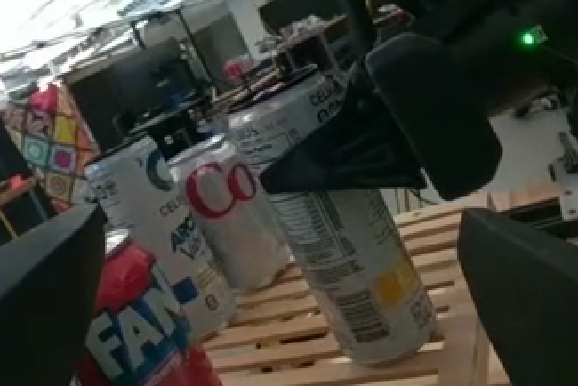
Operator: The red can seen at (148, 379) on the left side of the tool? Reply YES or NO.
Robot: YES
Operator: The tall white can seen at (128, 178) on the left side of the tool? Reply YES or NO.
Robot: YES
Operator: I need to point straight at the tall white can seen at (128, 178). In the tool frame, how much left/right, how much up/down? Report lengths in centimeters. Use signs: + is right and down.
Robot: -8.4, 11.7
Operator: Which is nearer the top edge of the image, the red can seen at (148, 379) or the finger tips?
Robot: the finger tips
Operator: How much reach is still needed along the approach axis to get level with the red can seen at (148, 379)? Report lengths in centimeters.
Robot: 11.1
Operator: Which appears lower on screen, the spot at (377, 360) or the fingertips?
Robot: the spot at (377, 360)
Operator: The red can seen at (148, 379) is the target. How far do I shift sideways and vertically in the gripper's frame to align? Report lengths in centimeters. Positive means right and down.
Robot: -4.8, 14.1
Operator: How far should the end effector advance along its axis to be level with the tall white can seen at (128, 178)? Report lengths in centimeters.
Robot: 27.6
